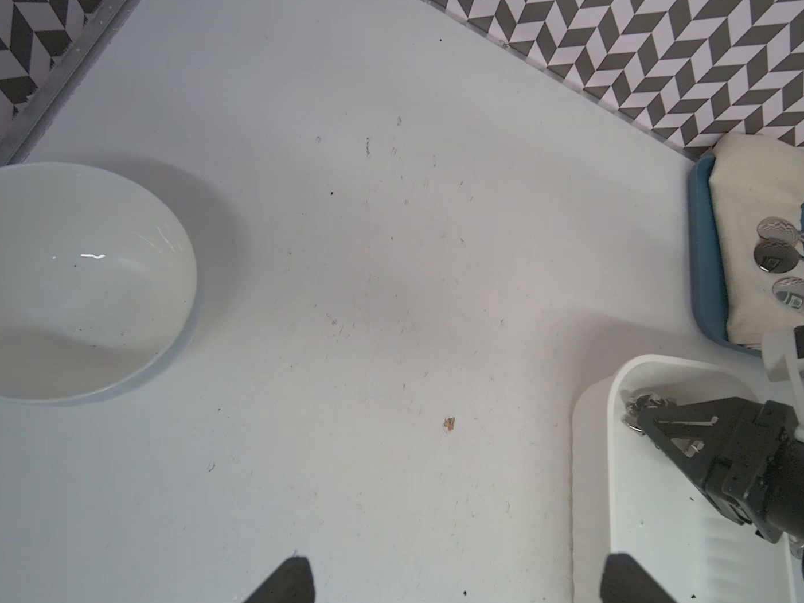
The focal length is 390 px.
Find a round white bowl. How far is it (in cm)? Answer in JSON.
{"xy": [41, 272], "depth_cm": 24.7}
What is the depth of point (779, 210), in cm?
47.9
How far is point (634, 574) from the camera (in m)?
0.08
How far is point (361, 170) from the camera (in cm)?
34.4
